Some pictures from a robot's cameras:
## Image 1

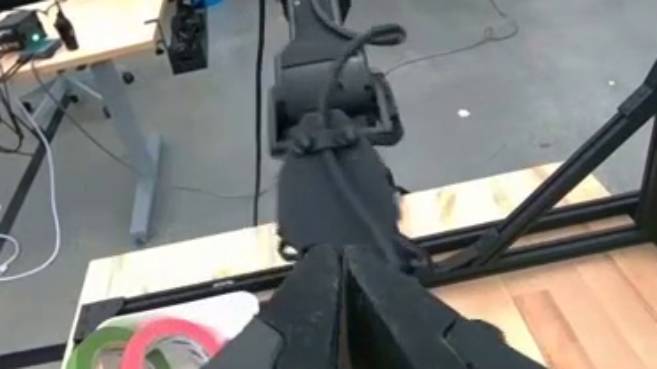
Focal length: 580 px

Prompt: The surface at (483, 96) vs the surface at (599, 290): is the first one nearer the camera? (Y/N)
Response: N.

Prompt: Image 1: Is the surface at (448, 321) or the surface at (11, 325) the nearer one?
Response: surface at (448, 321)

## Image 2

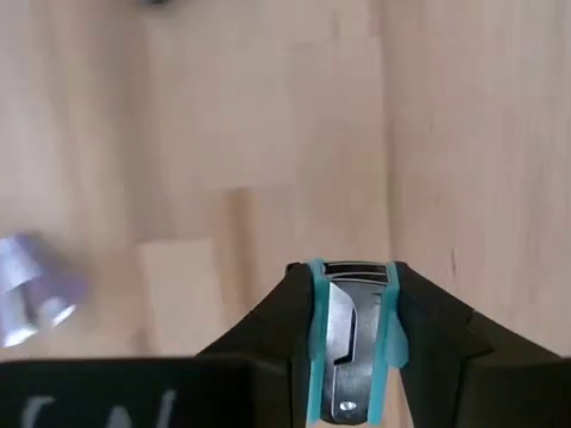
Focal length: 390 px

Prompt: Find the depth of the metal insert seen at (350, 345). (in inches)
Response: 3.5

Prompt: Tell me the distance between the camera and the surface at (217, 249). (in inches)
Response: 8.2

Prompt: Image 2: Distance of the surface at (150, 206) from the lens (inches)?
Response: 8.3

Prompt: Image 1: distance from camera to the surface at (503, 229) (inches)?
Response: 27.7

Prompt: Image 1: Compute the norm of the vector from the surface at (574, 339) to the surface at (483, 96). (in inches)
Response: 87.8

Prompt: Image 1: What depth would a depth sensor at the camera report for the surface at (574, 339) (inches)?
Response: 25.6

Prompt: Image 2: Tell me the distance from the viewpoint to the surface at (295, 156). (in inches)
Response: 7.6

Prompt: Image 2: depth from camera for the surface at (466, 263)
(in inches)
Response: 7.4

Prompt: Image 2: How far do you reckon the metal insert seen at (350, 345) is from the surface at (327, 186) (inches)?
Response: 4.4

